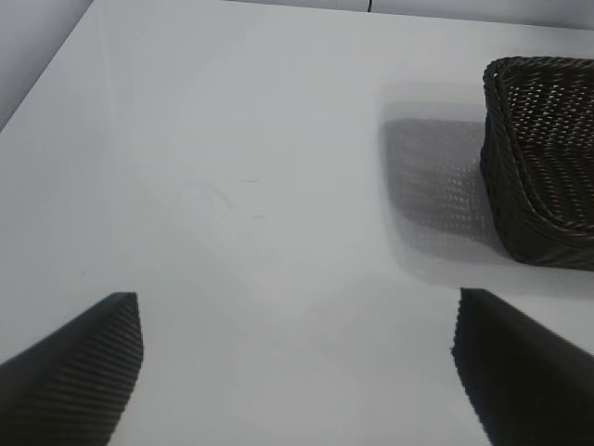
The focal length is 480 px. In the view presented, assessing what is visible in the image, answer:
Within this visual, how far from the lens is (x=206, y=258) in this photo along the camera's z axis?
0.396 m

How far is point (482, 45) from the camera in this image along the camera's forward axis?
0.615 meters

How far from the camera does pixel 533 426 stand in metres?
0.090

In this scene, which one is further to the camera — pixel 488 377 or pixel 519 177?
pixel 519 177

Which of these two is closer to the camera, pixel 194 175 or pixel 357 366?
pixel 357 366

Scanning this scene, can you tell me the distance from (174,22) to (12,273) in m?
0.370

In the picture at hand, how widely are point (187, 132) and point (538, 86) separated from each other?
34.0 centimetres

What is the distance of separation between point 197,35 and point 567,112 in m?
0.421

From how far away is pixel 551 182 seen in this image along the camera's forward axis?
462 millimetres

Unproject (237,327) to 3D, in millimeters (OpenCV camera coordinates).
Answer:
(-49, 87, 360)

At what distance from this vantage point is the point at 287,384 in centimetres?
33.6

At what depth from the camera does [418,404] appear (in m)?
0.334

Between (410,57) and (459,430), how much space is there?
0.429m

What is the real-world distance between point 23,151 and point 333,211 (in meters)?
0.297

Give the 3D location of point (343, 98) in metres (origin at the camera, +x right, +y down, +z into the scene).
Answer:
(0.046, -0.125, 0.535)

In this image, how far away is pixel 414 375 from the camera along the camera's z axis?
1.135ft

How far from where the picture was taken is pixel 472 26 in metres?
0.642

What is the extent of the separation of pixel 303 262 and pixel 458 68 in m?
0.338

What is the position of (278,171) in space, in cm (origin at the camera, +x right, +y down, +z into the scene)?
(-2.3, -3.8, 46.4)

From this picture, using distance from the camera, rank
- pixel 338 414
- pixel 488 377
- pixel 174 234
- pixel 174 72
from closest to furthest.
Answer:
pixel 488 377
pixel 338 414
pixel 174 234
pixel 174 72

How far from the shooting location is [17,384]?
3.03 inches

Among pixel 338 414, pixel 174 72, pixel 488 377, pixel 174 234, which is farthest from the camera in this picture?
pixel 174 72

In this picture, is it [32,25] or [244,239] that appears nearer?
[244,239]
